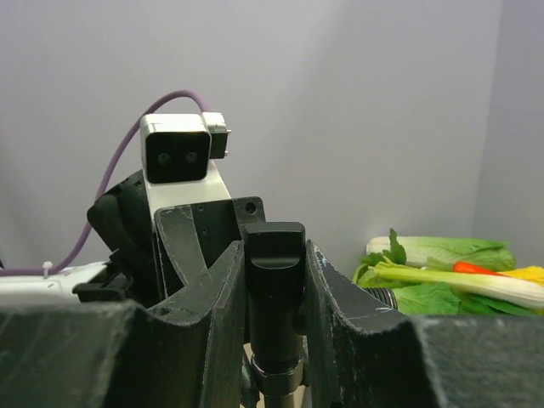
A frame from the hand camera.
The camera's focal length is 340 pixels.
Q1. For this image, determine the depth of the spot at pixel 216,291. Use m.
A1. 0.090 meters

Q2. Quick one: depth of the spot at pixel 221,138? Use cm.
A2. 23.5 centimeters

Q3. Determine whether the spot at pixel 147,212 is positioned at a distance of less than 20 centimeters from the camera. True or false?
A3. false

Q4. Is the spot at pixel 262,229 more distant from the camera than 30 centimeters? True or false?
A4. false

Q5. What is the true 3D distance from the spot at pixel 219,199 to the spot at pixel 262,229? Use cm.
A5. 11.6 centimeters

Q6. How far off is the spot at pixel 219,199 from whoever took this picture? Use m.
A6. 0.240 meters

